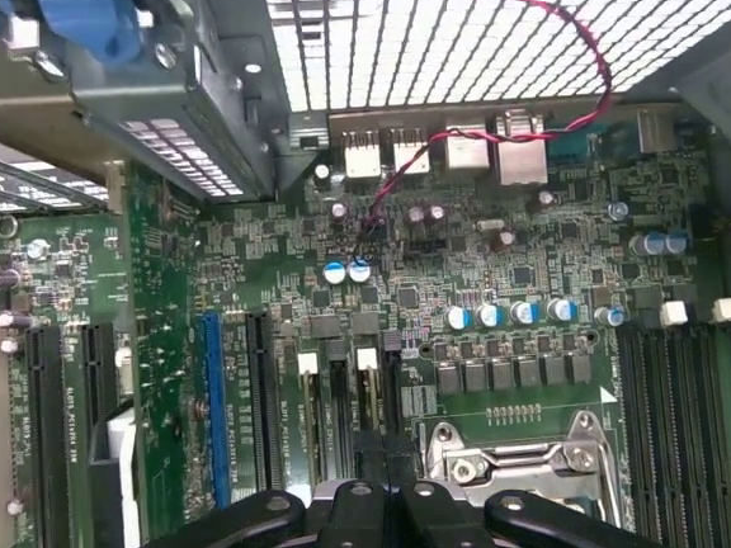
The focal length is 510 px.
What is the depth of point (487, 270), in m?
0.199
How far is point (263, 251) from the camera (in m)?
0.197
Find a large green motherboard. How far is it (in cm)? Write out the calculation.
Position in the image: (267, 355)
Opposite edges: (10, 376), (728, 351)
Apparent span = sqrt((728 - 10)^2 + (376 - 351)^2) = 718 px
True span ≈ 28.1 cm
Distance from the camera = focal length * true span / apparent span = 510 * 28.1 / 718 = 20.0 cm
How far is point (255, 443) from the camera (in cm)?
18.8
